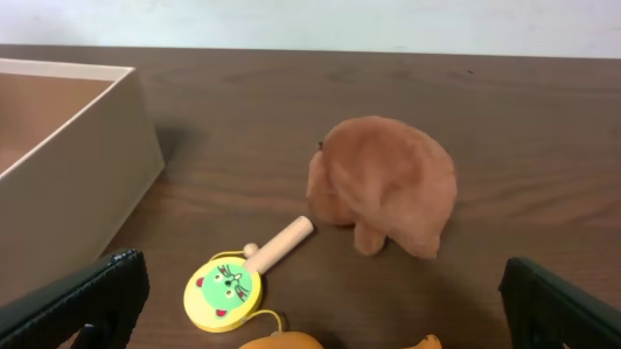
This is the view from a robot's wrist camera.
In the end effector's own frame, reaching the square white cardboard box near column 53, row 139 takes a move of 16.3 cm to the left, 2.0 cm down and 13.4 cm forward.
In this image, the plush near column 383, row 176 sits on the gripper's right.
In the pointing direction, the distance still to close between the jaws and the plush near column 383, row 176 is 14.3 cm.
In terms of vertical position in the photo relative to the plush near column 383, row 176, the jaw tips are further down.
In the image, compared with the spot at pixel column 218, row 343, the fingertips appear higher.
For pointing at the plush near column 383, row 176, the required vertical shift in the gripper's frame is down.
